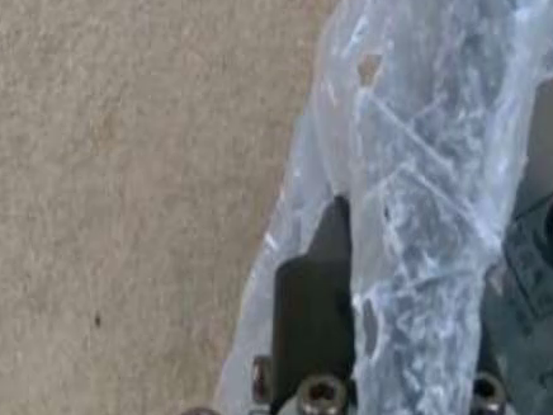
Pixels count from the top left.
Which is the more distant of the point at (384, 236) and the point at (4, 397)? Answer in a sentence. Given the point at (384, 236) and the point at (4, 397), the farther one from the lens is the point at (4, 397).
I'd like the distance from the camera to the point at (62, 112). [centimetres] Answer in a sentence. Looking through the camera, the point at (62, 112) is about 37.1 centimetres away.
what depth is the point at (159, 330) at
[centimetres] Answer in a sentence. The camera's distance to the point at (159, 330) comes out to 35.6 centimetres.
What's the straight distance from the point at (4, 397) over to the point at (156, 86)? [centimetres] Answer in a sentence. As the crow flies, the point at (4, 397) to the point at (156, 86) is 16.1 centimetres.
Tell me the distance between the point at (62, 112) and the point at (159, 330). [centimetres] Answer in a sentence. The real-world distance between the point at (62, 112) and the point at (159, 330) is approximately 11.3 centimetres.
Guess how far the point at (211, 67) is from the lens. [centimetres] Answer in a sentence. The image puts the point at (211, 67) at a depth of 37.1 centimetres.
